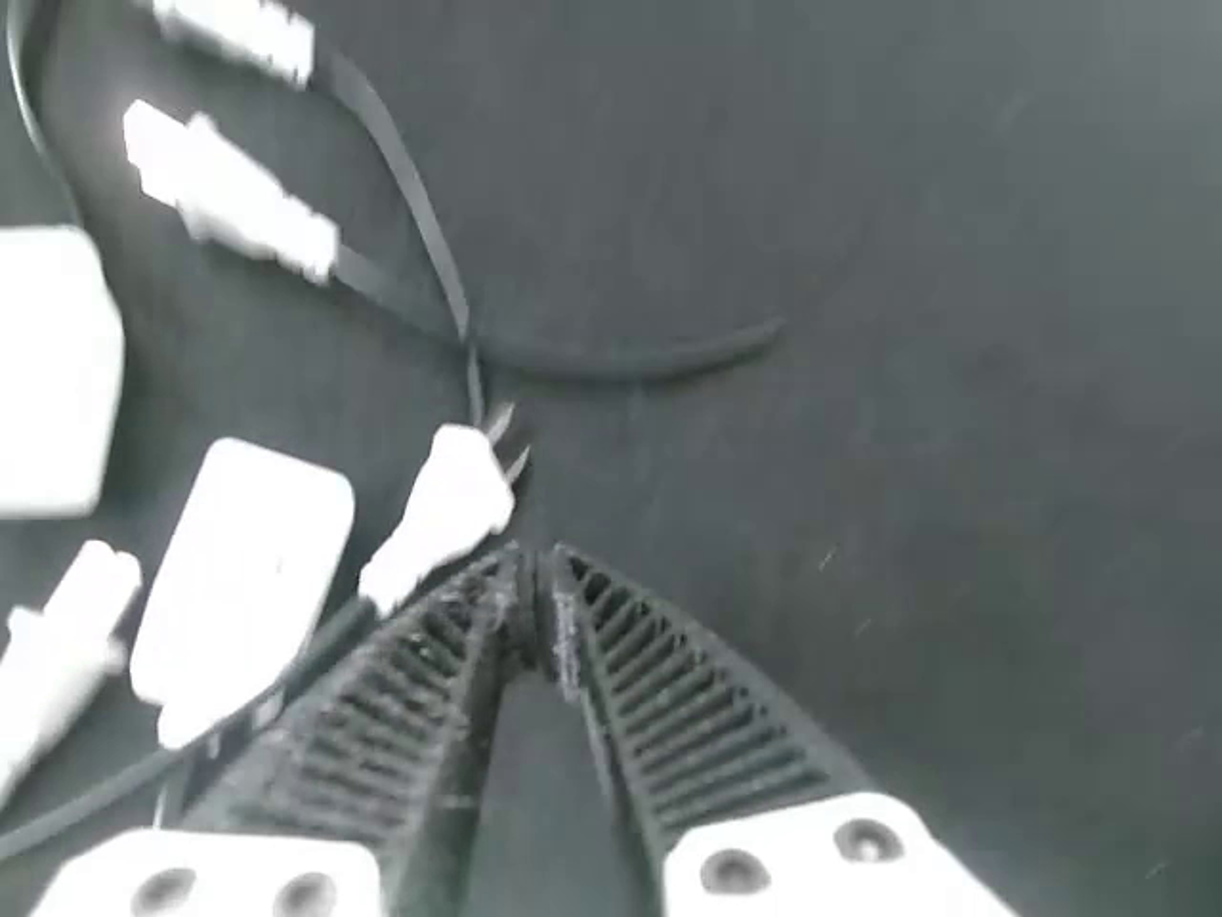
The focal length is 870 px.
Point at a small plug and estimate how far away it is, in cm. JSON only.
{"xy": [443, 509], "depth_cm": 19.4}
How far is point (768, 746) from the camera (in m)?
0.089
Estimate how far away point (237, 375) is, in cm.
20.6
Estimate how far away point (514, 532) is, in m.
0.209
